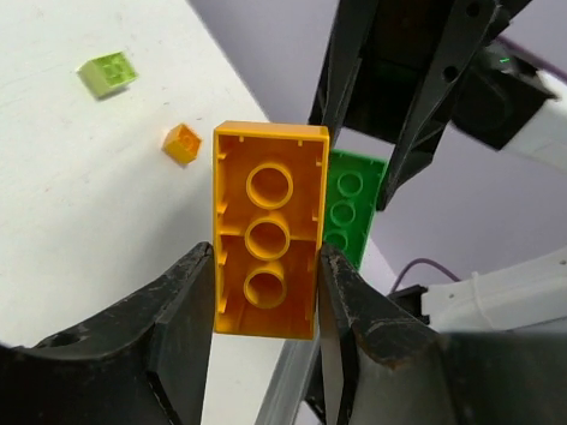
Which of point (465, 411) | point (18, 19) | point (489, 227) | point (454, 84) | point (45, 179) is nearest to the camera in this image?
point (465, 411)

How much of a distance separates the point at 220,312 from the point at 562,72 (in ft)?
2.201

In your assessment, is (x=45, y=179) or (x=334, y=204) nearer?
(x=334, y=204)

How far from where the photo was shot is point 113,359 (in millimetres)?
60

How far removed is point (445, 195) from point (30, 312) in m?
0.658

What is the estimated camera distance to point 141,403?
70mm

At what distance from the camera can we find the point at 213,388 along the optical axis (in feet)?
1.470

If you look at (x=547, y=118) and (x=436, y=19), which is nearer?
(x=436, y=19)

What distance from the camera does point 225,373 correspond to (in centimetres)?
46.8

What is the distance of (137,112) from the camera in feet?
1.639

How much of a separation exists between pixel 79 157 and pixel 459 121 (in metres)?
0.321

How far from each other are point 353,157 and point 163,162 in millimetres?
313

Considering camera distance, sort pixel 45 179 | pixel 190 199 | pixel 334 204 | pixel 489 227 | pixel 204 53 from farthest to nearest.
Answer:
pixel 489 227 → pixel 204 53 → pixel 190 199 → pixel 45 179 → pixel 334 204

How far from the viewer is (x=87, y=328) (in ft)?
0.267

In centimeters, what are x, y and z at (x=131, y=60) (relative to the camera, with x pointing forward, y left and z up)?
(52.2, 17.0, 17.0)

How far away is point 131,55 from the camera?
1.725 feet

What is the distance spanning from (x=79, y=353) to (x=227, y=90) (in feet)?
2.091

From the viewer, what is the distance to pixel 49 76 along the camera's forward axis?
16.62 inches

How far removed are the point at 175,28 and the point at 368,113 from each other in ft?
1.366

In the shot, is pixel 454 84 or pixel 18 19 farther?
pixel 18 19

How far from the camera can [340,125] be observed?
0.262m

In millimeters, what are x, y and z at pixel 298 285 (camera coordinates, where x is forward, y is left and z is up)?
(145, -5, -22)

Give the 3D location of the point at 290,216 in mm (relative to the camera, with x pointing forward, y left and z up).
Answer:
(138, -2, -1)
